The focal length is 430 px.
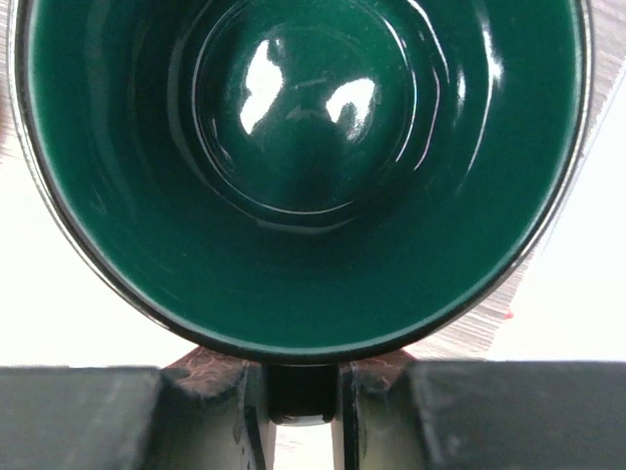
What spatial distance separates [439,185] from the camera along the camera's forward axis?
12.8cm

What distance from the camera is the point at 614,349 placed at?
334mm

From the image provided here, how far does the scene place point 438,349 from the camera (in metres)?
0.335

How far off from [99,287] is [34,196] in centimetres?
7.7

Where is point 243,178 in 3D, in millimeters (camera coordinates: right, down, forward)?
(-23, -19, 147)

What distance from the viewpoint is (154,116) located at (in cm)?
12.7

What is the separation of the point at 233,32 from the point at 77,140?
0.067 meters

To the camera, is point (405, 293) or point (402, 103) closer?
point (405, 293)

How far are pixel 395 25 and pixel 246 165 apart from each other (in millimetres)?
66

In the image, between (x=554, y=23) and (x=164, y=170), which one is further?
(x=164, y=170)

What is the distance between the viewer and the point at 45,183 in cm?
8.6

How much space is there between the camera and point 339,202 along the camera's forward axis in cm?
14.9

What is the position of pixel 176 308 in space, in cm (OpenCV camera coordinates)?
(-2.8, 1.5, 9.0)

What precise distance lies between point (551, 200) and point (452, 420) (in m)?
0.078

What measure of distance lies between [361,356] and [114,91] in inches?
3.53

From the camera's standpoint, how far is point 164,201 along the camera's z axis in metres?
0.120

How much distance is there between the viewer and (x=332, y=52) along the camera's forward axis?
5.64 inches

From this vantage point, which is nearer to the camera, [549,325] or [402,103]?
[402,103]

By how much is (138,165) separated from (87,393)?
95 millimetres

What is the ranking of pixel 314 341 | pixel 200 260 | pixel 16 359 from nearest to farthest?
pixel 314 341
pixel 200 260
pixel 16 359

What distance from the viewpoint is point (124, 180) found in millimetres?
110

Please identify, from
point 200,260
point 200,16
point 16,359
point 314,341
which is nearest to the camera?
point 314,341

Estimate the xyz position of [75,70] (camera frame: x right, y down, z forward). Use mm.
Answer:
(-54, -37, 97)
